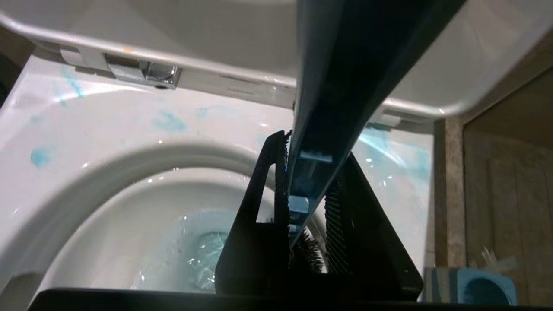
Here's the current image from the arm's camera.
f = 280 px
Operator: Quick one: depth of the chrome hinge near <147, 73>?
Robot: Somewhere near 0.251 m.
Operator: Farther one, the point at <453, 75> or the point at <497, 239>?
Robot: My answer is the point at <497, 239>.
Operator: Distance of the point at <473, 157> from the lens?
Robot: It's roughly 0.647 m from the lens.
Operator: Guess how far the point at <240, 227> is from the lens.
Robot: Maybe 0.082 m.
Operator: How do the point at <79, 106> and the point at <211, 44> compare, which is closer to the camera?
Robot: It looks like the point at <211, 44> is nearer.
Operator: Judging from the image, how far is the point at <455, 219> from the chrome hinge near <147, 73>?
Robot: Around 0.645 m.
